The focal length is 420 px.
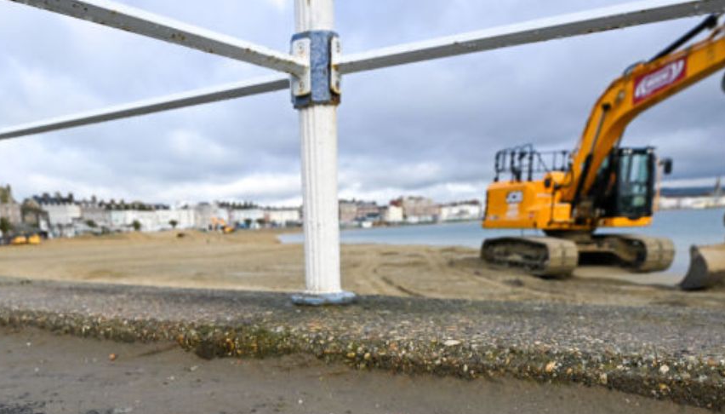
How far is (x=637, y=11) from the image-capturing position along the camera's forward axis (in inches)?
78.9

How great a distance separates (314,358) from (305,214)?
941 millimetres

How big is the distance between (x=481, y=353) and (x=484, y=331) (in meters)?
0.27

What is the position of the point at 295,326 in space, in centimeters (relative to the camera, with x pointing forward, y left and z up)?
(223, 37, -66)

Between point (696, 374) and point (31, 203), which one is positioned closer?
point (696, 374)

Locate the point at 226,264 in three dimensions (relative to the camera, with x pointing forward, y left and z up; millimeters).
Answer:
(14989, 5043, -2145)

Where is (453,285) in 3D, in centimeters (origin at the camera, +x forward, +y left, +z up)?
(914, -193, -174)

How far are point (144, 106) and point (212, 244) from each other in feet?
91.5

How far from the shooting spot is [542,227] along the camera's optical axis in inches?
411

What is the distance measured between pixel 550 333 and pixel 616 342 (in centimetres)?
27

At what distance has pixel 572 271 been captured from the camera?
994cm

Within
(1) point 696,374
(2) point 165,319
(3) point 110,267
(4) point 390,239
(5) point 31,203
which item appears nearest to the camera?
(1) point 696,374

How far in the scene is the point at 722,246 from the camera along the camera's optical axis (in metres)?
8.11

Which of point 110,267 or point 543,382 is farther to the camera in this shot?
point 110,267

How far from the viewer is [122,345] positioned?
2.33 meters

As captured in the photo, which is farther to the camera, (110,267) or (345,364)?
(110,267)

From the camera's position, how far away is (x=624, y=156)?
34.0 feet

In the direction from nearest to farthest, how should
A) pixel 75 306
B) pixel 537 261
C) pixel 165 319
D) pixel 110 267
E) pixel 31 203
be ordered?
1. pixel 165 319
2. pixel 75 306
3. pixel 537 261
4. pixel 110 267
5. pixel 31 203

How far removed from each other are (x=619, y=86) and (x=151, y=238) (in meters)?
39.2

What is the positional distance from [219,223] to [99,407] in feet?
258

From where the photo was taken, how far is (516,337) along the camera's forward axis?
79.5 inches

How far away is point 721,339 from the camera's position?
6.70 ft

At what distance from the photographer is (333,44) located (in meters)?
2.57
